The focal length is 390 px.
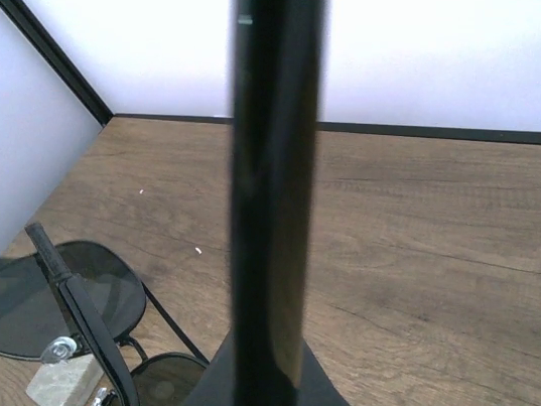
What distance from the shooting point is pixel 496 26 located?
41.7cm

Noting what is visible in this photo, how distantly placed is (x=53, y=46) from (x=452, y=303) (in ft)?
2.647

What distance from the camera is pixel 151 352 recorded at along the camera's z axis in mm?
469

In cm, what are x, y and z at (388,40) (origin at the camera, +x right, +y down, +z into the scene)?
(14.3, -19.7, 47.6)

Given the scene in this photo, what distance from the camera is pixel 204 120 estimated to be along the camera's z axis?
72.1cm

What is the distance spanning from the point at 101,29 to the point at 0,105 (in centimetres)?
24.0

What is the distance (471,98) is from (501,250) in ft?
0.663

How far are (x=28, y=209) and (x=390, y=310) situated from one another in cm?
71.6

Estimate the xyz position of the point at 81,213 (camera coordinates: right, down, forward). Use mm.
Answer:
(-328, 17, 667)

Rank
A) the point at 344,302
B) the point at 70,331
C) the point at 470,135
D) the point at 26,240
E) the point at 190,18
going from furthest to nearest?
the point at 26,240 → the point at 190,18 → the point at 470,135 → the point at 344,302 → the point at 70,331

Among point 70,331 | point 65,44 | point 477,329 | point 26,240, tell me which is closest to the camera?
point 70,331

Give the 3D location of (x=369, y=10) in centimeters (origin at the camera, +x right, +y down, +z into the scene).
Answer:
(11.4, -22.3, 45.3)

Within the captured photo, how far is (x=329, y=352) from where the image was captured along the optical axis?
1.332ft

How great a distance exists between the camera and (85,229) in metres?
0.641

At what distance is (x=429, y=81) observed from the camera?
1.648 ft

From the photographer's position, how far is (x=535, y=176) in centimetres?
45.0

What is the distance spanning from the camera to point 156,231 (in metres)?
0.585

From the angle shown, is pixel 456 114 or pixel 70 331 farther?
pixel 456 114

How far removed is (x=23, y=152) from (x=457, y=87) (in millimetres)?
763

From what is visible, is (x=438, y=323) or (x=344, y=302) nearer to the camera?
(x=438, y=323)

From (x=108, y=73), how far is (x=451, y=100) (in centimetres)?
61.8

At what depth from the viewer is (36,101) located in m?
0.755
